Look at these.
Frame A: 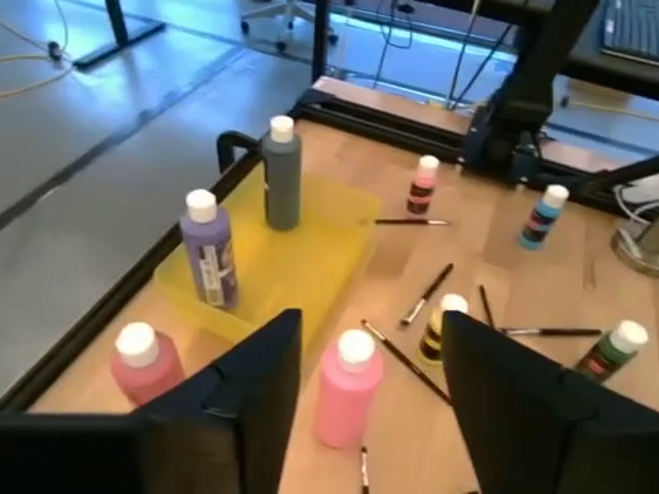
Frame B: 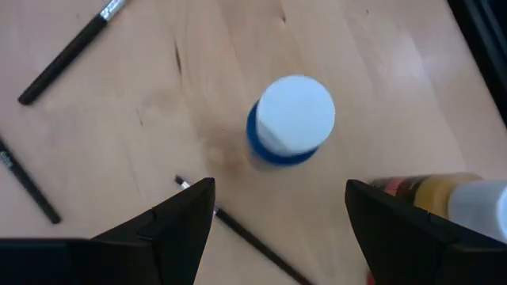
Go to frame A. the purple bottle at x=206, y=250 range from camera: 45 cm
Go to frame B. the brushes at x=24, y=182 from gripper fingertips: 17 cm
